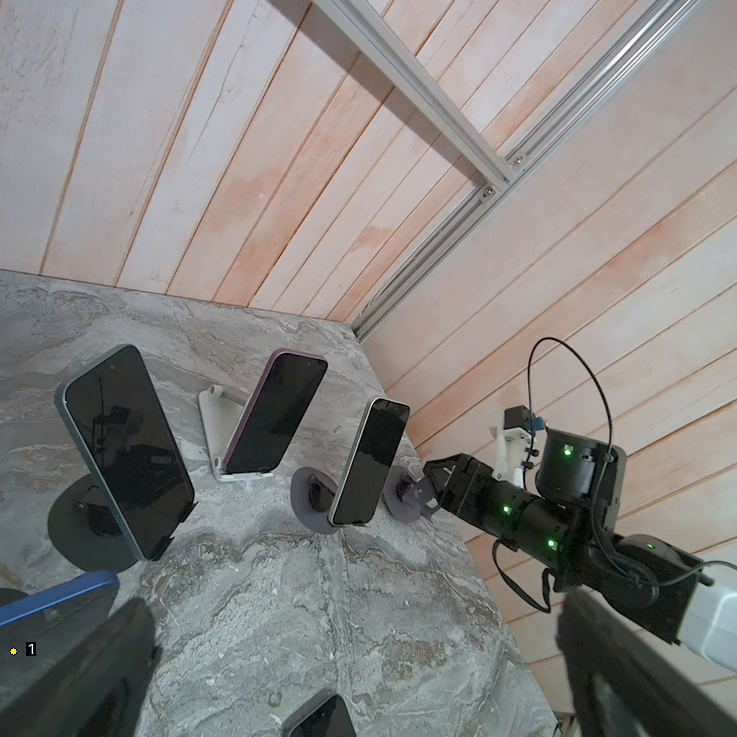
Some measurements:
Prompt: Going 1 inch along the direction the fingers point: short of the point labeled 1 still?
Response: yes

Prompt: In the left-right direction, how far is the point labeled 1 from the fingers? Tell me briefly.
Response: Estimate: 6 inches left.

